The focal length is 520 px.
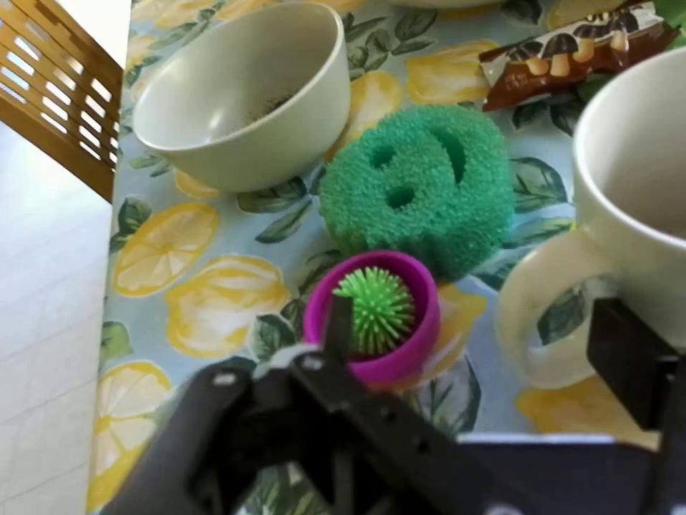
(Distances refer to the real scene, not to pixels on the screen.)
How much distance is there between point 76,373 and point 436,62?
4.590ft

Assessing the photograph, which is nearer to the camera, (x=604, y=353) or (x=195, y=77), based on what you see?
(x=604, y=353)

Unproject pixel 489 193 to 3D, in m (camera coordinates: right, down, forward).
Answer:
(0.067, -0.029, 0.233)

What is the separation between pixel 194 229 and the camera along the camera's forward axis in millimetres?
358

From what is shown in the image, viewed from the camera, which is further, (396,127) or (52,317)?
(52,317)

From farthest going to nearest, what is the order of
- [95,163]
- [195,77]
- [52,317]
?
1. [52,317]
2. [95,163]
3. [195,77]

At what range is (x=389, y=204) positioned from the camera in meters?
0.259

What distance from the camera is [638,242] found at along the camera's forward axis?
12.6cm

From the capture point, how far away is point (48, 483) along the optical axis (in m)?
1.267

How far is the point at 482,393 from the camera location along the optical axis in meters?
0.214

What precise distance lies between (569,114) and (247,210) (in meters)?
0.206

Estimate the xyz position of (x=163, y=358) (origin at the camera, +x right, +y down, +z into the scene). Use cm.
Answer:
(-9.8, 5.6, 29.7)

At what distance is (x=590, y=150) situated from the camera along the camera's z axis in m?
0.152

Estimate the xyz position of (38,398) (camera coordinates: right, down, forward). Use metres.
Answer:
(-0.803, 0.372, 1.444)

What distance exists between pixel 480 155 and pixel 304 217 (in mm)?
118

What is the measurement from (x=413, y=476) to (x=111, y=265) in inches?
13.40

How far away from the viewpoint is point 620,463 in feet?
0.284

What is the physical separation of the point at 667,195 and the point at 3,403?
5.604ft

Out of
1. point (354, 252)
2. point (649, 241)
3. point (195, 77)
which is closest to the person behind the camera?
point (649, 241)

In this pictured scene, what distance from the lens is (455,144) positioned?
26.3cm

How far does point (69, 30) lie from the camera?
97.9 cm

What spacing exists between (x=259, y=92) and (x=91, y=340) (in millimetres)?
1316

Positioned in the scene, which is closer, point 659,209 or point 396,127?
point 659,209
